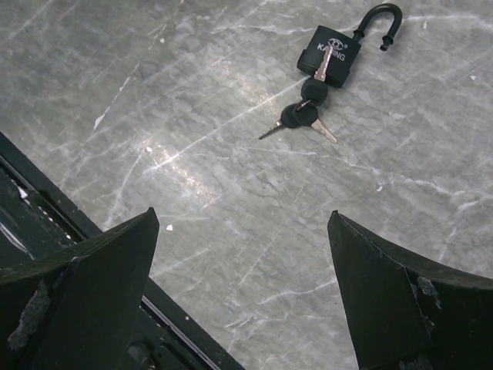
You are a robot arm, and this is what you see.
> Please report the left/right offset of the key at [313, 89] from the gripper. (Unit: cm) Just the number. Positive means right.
7.0
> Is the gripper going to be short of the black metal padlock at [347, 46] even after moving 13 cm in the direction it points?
yes
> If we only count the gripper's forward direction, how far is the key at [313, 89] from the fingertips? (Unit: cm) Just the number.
20.7
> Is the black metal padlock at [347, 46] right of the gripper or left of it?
right
